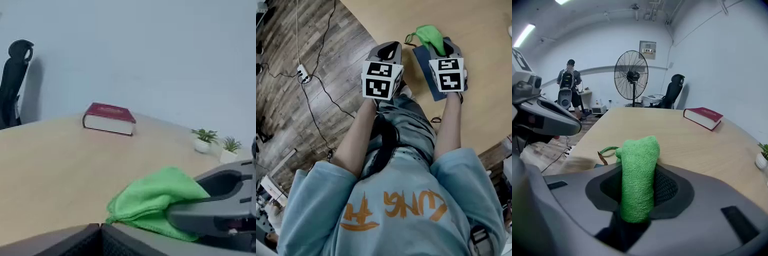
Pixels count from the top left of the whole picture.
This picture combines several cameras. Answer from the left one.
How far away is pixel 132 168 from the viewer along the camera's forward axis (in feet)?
1.118

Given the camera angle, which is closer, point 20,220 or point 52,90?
point 20,220

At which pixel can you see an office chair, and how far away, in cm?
(10, 85), 107.3 cm

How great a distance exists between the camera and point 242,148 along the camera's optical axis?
827 mm

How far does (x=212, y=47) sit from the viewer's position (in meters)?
0.895

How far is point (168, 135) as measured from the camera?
0.675 m

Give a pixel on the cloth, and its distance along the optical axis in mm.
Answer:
(158,199), 170 mm

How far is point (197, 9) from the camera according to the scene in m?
0.874

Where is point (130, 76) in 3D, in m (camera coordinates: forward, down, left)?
(1.087, -0.351, -0.023)

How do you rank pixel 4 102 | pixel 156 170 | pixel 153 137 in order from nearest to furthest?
pixel 156 170 < pixel 153 137 < pixel 4 102

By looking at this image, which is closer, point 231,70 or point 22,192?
point 22,192

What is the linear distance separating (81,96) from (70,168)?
1.045 m

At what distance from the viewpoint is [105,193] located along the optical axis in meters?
0.242

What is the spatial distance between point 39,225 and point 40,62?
1.544 meters

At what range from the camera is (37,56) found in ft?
4.307

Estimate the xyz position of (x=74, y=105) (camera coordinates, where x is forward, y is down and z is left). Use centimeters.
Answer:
(127.5, -19.5, 43.7)

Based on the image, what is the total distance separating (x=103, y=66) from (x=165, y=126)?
653 mm

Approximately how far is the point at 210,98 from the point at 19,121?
61.84 inches

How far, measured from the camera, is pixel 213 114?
0.960 metres
